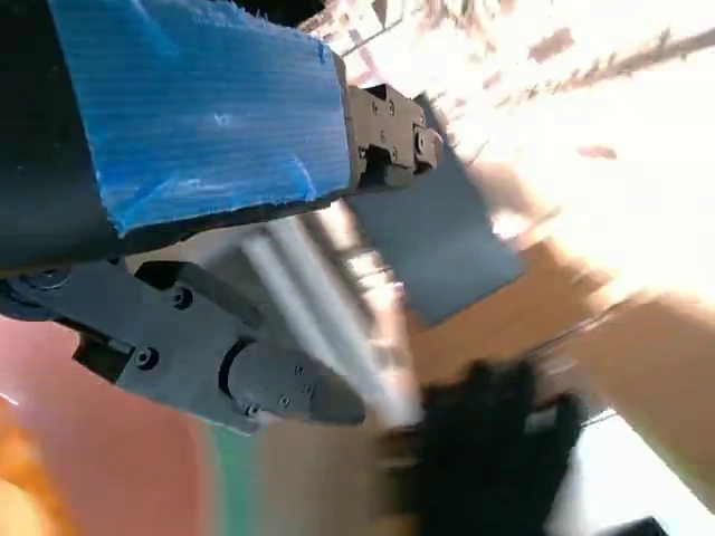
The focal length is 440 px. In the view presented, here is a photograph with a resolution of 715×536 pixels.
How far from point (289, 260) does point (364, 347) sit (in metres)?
0.274

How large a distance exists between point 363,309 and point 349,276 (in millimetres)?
106

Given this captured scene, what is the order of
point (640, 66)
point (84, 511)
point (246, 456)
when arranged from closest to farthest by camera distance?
point (84, 511) → point (246, 456) → point (640, 66)

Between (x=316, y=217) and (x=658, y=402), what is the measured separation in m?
2.181

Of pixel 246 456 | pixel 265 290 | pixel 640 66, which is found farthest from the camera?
pixel 640 66

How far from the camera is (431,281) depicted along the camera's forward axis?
3.861 feet

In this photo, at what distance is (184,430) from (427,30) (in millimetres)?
4905

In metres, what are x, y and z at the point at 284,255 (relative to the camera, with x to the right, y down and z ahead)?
(-0.163, -0.036, 1.002)

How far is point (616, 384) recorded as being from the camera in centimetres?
253.3

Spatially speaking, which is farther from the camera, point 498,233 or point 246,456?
point 498,233

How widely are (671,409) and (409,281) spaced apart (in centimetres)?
193.3

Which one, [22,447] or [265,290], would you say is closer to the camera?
[22,447]

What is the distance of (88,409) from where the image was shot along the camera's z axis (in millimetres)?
279

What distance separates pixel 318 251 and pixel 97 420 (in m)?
0.800

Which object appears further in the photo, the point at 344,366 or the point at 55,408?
the point at 344,366

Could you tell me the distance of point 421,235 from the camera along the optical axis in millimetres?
1149

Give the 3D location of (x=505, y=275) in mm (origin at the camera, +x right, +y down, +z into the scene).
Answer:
(408, 12, 1194)

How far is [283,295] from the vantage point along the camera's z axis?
1019mm

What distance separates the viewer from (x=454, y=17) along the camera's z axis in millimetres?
4348

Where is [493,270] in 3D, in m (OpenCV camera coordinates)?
(0.372, 0.000, 1.187)

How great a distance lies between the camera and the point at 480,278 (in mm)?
1188

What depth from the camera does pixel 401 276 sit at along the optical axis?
3.834ft

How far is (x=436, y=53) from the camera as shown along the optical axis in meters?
4.435
